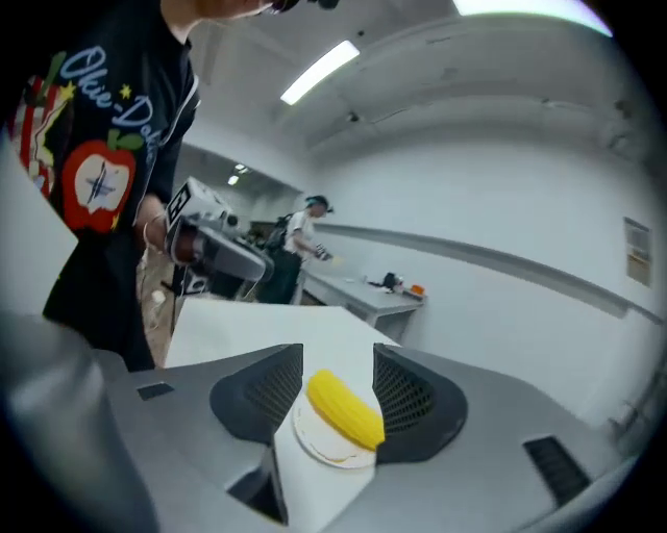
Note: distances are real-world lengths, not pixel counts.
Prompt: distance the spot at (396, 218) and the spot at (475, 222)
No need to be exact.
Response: approximately 3 feet

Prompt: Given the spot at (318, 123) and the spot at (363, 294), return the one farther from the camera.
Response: the spot at (318, 123)

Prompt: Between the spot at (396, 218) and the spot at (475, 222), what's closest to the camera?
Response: the spot at (475, 222)

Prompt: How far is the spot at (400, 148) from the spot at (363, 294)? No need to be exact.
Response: approximately 8 feet

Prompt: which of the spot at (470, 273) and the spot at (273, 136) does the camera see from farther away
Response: the spot at (273, 136)

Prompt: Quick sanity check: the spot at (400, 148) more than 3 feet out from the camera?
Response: yes

